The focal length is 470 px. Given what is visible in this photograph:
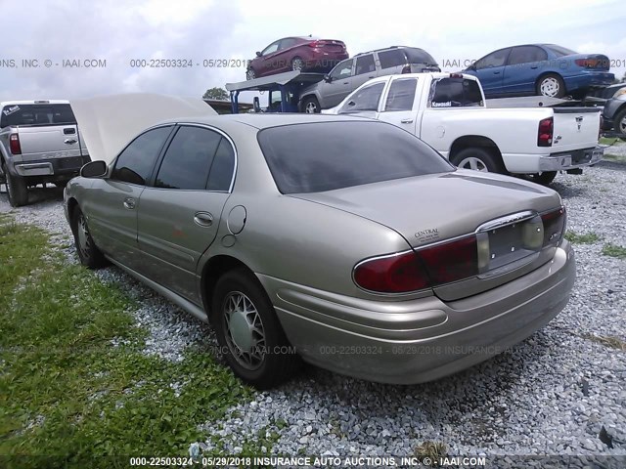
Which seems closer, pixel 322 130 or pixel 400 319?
pixel 400 319

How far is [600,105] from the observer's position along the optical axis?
32.9 ft

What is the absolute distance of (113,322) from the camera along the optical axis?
3.46m

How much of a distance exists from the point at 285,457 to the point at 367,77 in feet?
34.4

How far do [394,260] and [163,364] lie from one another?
5.75 ft

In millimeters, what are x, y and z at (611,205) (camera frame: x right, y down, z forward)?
(4096, -395, 6480)

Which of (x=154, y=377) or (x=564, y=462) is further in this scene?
(x=154, y=377)

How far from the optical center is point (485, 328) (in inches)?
84.6

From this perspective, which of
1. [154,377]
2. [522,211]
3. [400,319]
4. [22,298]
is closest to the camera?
[400,319]

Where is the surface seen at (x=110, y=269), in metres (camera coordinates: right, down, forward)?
(-2.07, 0.35, 4.81)

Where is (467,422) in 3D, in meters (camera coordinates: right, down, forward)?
(0.75, 0.92, 2.31)

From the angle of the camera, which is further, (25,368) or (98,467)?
(25,368)

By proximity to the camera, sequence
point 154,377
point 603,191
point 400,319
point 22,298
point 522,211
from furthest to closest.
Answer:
point 603,191, point 22,298, point 154,377, point 522,211, point 400,319

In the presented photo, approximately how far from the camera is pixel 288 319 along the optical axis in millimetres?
2316

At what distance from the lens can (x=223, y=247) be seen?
8.56ft

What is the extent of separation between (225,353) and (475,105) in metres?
6.31

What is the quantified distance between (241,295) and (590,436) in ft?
6.01

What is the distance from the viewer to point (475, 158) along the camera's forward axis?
262 inches

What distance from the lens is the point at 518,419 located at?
7.59ft

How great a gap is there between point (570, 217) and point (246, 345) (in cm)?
498

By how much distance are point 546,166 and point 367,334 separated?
5.06 m

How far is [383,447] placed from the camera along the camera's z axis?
2.18 m

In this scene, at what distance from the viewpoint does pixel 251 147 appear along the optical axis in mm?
2746
